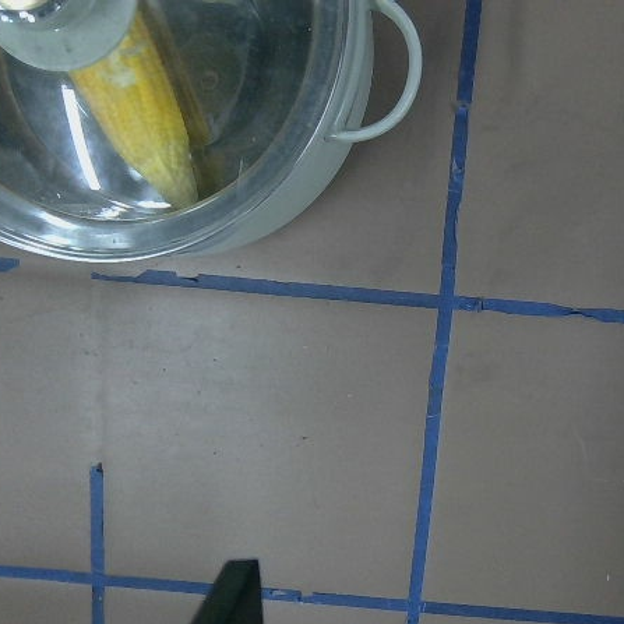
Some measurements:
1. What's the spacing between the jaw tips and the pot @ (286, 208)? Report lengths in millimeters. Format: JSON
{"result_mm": 256}
